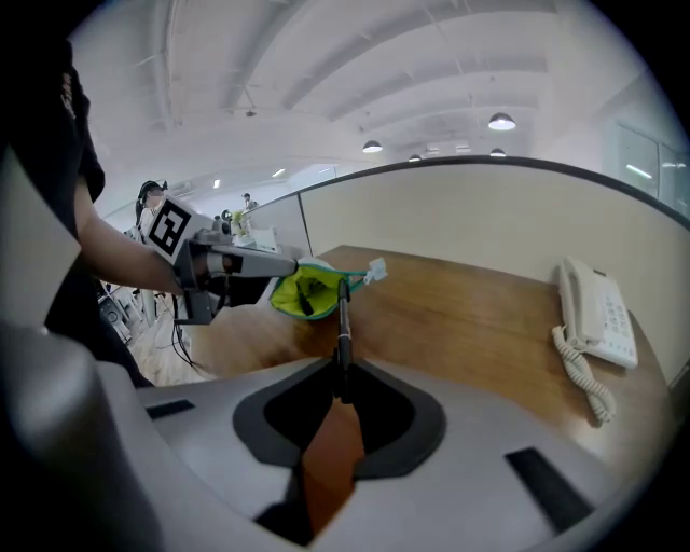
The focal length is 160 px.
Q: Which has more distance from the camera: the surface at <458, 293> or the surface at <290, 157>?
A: It would be the surface at <290, 157>.
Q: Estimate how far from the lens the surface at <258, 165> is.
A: I'd estimate 319 cm.
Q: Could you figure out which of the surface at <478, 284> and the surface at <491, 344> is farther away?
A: The surface at <478, 284> lies farther out.
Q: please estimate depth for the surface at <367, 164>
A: The camera is 453 cm from the surface at <367, 164>.
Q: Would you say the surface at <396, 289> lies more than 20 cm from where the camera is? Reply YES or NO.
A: YES
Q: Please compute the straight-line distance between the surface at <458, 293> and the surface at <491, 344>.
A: Close to 13 cm.
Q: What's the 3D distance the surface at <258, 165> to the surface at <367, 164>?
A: About 320 cm.
